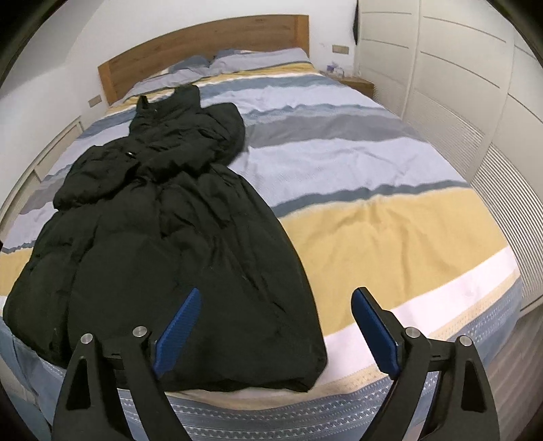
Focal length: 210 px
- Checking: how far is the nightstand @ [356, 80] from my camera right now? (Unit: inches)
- I'd say 50.8in.
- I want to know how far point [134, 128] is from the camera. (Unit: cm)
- It's about 51.9cm away.
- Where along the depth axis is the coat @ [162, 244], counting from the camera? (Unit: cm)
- Close to 22.0cm.
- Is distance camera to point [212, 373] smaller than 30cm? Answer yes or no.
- yes
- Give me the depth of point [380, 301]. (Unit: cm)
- Around 21.8cm.
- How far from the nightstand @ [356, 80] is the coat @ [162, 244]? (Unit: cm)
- 181.9cm
